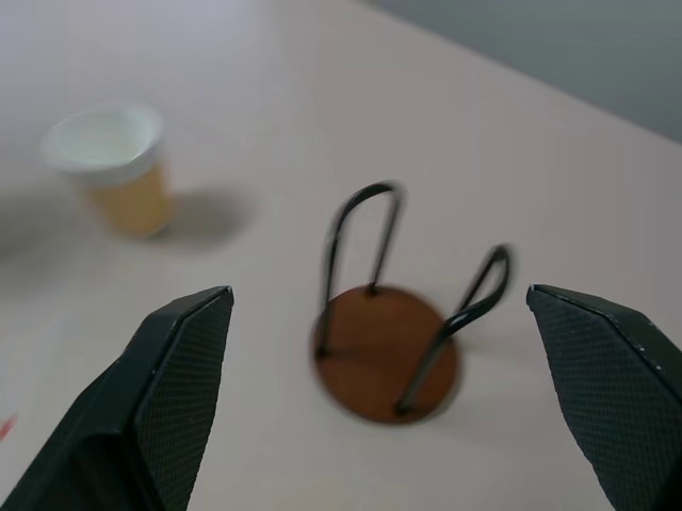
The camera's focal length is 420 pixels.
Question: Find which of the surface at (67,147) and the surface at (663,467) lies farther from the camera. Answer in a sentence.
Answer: It would be the surface at (67,147).

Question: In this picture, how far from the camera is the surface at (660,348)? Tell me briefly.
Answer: Close to 68 mm.

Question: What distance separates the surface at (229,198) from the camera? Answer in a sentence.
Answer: It's about 377 mm away.

